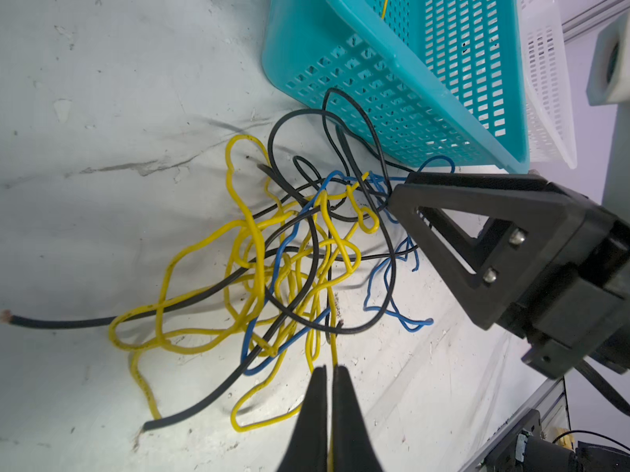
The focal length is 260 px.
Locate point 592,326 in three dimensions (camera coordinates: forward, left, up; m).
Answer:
(0.098, -0.109, -0.033)

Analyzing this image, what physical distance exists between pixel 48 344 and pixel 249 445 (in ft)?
0.378

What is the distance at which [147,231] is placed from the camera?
0.488 ft

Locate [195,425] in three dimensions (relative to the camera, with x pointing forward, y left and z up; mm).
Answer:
(152, 65, -97)

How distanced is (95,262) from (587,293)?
0.214 m

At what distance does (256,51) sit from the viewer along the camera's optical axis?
0.199 m

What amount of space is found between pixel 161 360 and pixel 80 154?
105 millimetres

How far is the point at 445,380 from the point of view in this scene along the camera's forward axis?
29.6 centimetres

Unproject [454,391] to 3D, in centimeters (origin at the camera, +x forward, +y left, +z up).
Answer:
(30.4, -16.4, -17.0)

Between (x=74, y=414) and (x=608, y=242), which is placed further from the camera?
(x=74, y=414)

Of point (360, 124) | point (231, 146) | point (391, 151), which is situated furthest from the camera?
point (391, 151)

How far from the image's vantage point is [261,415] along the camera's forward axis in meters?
0.172

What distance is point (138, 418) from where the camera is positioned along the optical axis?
5.43 inches

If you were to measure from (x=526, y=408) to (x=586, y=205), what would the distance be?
0.490m

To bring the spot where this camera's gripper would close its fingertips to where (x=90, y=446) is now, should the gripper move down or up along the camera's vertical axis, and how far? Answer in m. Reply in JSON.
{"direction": "down", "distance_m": 0.039}

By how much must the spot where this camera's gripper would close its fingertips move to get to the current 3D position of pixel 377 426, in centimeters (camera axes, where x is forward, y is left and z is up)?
(13.4, -4.9, -10.4)

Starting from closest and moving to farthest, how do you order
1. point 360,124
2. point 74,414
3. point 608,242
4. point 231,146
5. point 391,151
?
1. point 608,242
2. point 74,414
3. point 231,146
4. point 360,124
5. point 391,151

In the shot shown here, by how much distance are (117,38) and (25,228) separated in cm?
10.3

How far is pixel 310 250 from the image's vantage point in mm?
172

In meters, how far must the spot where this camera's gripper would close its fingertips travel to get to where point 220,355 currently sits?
0.093

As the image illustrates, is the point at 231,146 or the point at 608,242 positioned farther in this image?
the point at 231,146

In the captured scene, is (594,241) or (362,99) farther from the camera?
(362,99)

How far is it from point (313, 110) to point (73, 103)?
136 millimetres

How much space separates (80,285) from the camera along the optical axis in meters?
0.131

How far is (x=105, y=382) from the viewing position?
0.435 ft

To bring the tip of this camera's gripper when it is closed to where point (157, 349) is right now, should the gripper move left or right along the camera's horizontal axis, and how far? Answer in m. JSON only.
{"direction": "left", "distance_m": 0.087}

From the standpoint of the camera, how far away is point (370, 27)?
111mm
